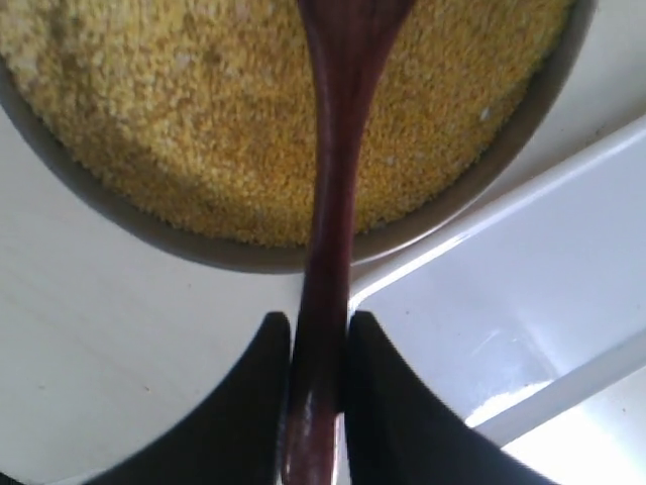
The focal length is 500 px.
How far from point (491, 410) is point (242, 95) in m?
0.296

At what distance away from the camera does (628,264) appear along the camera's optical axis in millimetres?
308

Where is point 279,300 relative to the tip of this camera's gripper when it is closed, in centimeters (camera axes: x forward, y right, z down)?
(12.9, -2.0, 0.8)

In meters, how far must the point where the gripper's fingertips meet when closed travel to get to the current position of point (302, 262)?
0.042

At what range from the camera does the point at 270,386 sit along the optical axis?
0.277 ft

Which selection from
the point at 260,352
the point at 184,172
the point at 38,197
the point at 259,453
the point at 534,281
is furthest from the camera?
the point at 534,281

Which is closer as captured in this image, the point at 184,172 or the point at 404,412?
the point at 404,412

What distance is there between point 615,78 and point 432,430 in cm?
23.1

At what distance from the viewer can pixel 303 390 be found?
0.102 metres

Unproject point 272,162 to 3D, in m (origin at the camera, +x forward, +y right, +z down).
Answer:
(0.148, -0.015, -0.018)

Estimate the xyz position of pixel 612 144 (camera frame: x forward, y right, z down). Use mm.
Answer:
(254, 147, -39)

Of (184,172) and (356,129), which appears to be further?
(184,172)

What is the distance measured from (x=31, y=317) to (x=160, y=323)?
5.3 centimetres

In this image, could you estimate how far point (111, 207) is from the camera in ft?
0.439

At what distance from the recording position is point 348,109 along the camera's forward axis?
10.1 cm

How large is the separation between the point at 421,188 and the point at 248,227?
57mm

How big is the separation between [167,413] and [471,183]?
20.2cm

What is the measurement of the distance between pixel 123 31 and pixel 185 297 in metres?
0.141

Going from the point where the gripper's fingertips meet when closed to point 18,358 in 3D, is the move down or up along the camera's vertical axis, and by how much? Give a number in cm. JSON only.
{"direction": "down", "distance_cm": 2.9}

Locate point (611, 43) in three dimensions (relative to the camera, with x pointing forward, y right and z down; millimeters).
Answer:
(230, 133, -81)

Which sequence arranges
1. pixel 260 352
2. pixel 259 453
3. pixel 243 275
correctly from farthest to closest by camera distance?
1. pixel 243 275
2. pixel 260 352
3. pixel 259 453

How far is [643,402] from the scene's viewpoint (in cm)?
39.7

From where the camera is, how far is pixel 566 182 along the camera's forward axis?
10.32 inches

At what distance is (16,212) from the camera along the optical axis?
0.633 feet

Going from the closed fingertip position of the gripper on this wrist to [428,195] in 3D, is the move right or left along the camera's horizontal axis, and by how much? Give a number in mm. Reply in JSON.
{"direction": "right", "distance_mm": 36}

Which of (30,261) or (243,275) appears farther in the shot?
(243,275)

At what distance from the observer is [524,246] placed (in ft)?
0.907
